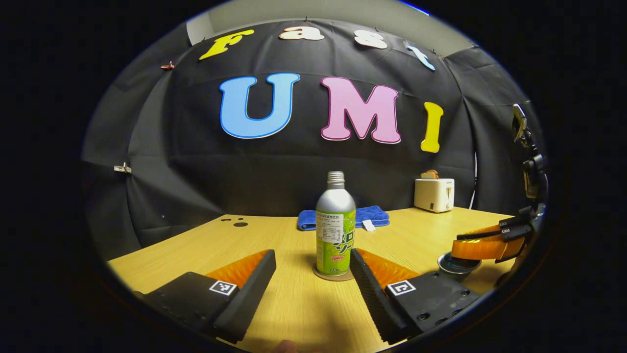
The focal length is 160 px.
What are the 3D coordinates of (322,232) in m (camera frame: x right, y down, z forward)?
(0.011, 0.070, 0.171)

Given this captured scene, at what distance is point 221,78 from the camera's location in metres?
0.358

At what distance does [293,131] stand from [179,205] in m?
0.486

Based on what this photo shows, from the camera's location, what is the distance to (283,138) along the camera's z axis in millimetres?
427

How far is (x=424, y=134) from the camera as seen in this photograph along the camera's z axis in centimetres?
47.6

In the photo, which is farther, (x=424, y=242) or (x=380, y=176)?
(x=380, y=176)

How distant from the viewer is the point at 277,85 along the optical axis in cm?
38.0

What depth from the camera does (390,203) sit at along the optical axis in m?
0.528

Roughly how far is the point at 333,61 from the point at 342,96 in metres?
0.176

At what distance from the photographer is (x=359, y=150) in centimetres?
46.2

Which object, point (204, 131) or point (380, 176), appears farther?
point (380, 176)

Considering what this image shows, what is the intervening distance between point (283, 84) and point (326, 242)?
0.470 metres

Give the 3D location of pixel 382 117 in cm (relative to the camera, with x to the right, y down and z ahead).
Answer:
(22.7, -22.5, 43.5)

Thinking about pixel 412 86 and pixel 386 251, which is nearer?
pixel 386 251

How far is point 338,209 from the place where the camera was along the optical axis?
6.35 inches

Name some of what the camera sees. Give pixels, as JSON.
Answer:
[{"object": "teacup", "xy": [458, 264]}, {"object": "water bottle", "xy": [335, 230]}]

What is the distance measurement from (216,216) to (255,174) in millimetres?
240

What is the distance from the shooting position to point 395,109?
1.422 feet
